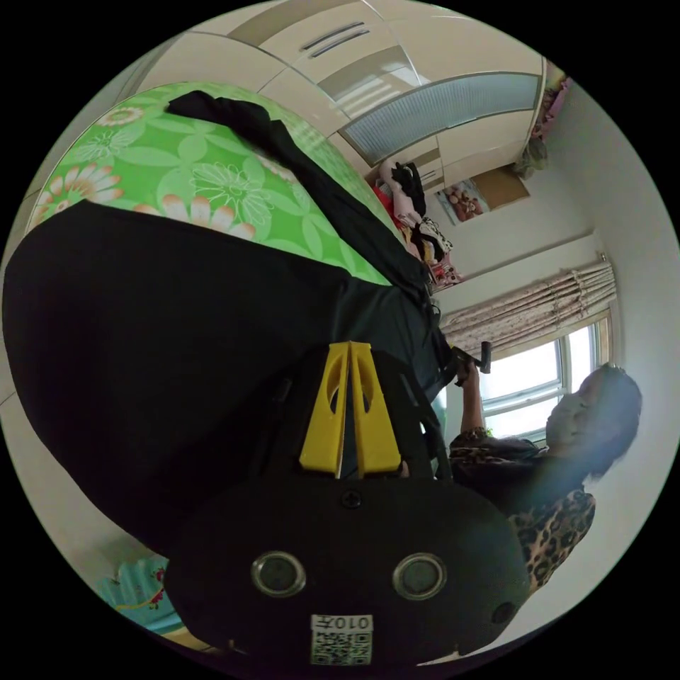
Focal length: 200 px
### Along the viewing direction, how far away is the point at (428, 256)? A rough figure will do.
around 1.9m

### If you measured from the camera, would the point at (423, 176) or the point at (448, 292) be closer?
the point at (423, 176)

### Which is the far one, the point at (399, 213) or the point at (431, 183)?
the point at (431, 183)

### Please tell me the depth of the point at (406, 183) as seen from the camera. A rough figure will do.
around 1.1m

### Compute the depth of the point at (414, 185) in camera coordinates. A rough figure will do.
around 1.1m

